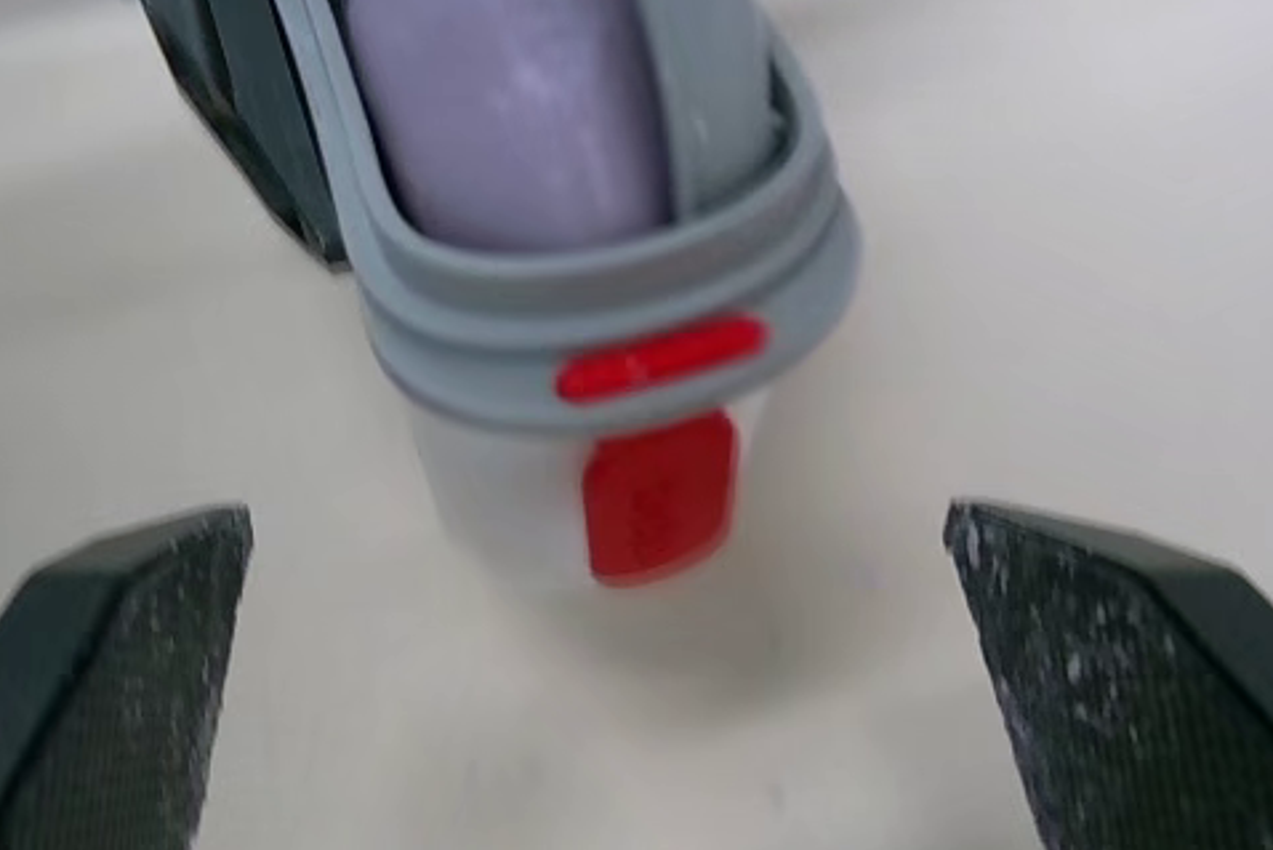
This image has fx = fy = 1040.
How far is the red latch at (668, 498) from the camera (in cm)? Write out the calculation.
True span: about 1.8 cm
Endpoints: (586, 521), (733, 481)
Span in the image = sqrt((733 - 586)^2 + (521 - 481)^2) = 152 px
Distance = focal length * true span / span in the image = 1040 * 1.8 / 152 = 12.3 cm
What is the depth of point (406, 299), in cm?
10.5
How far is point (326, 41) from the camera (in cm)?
11.6
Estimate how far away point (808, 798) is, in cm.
13.7
